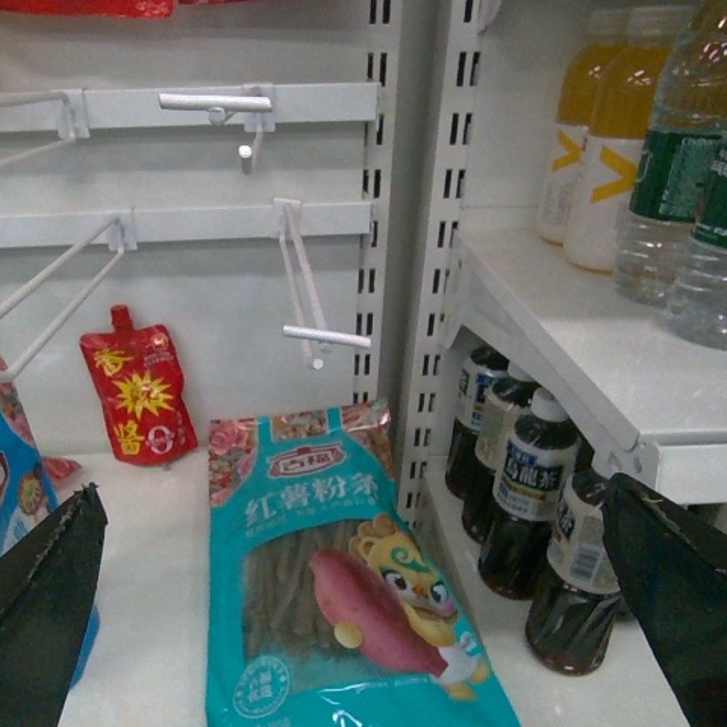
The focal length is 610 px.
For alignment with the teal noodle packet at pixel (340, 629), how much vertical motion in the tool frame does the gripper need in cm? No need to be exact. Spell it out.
Thirty centimetres down.
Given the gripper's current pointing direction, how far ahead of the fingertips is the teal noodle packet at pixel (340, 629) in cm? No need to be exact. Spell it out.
Twenty-one centimetres.
